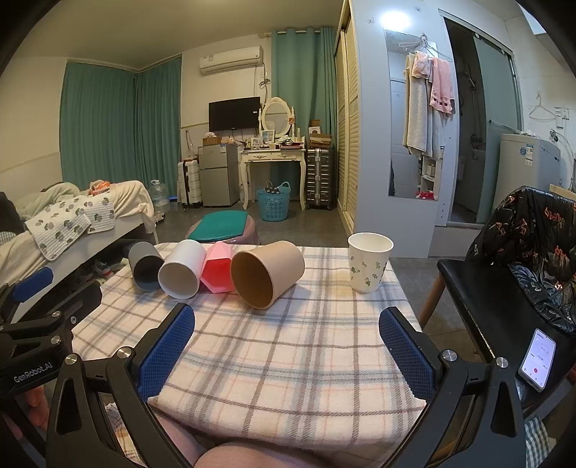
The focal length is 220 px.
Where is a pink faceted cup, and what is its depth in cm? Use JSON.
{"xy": [215, 271], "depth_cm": 33.6}
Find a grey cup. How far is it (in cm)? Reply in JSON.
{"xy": [144, 265], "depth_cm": 38.5}
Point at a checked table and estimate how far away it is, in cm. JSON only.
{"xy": [284, 360], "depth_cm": 22.9}
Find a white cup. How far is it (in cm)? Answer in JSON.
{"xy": [181, 268], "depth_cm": 32.4}
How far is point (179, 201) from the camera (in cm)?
296.6
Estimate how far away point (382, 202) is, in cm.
132.5
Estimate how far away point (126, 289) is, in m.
0.34
